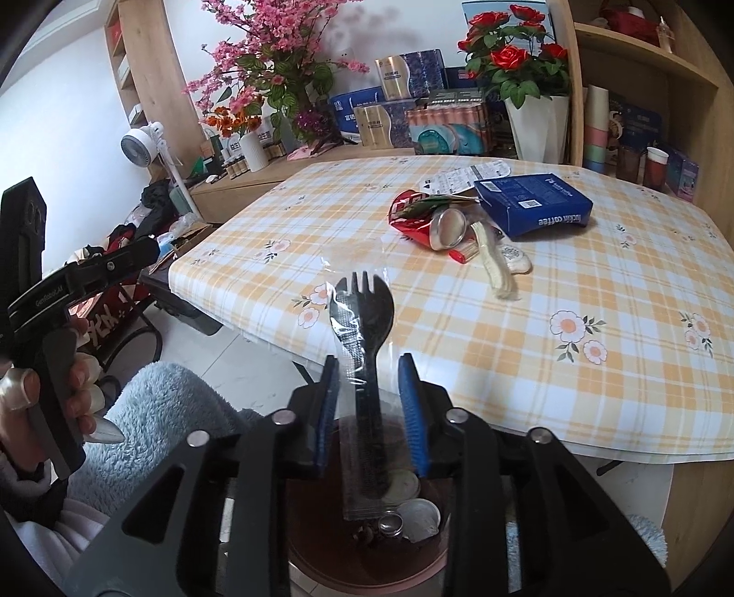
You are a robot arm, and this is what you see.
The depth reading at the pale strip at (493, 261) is 10.7 in.
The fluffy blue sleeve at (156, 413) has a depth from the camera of 9.3 in.
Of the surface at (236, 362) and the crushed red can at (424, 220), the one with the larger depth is the surface at (236, 362).
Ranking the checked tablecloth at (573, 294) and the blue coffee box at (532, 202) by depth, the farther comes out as the blue coffee box.
